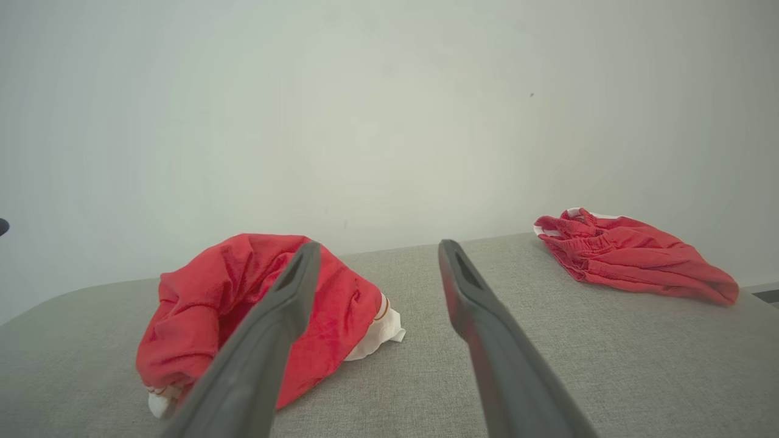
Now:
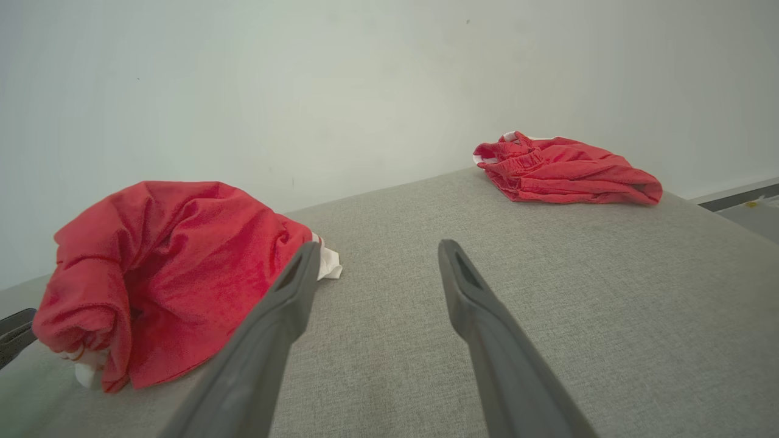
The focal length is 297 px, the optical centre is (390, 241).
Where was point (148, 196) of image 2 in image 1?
[251, 249]
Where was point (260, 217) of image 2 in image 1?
[338, 275]
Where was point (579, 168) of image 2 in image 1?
[650, 258]
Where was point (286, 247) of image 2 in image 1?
[361, 308]
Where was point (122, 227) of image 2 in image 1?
[227, 278]
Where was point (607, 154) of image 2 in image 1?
[676, 242]
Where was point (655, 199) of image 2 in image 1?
[731, 300]
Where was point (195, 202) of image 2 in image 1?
[285, 255]
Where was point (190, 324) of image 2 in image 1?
hidden
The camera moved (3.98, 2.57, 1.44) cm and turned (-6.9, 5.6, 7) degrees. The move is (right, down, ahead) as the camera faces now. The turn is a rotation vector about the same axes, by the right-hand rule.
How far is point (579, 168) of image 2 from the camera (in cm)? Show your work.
Same point in image 1: (650, 258)
Lens distortion: too large to triangulate
Estimated depth ≈ 30.6 cm
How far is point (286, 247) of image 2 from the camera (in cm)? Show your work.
Same point in image 1: (361, 308)
Lens distortion: small
Without the rotation = (361, 308) rotated by (6.9, -5.6, -7) degrees = (338, 277)
Shift in x = 338 − 286 = 52 px
Pixels from centre = 338 − 390 = -52 px
Depth = (focal length × move right − pixels from centre × move ahead) / shift = (297 × 3.98 − (-52) × 1.44) / 52 = (1182.06 − (-74.88)) / 52 = 1256.94 / 52 = 24.2 cm
